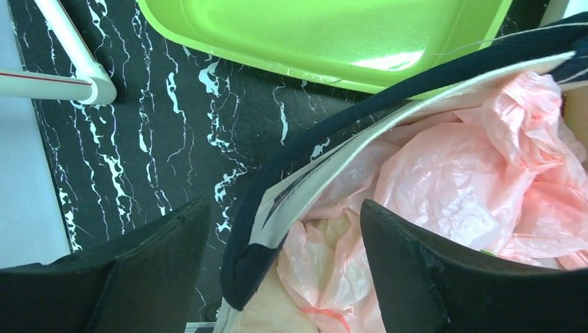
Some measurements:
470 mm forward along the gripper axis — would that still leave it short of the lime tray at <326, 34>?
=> no
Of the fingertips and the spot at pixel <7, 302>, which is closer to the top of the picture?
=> the fingertips
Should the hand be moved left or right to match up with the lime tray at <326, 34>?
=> right
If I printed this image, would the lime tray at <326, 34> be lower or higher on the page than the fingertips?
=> higher
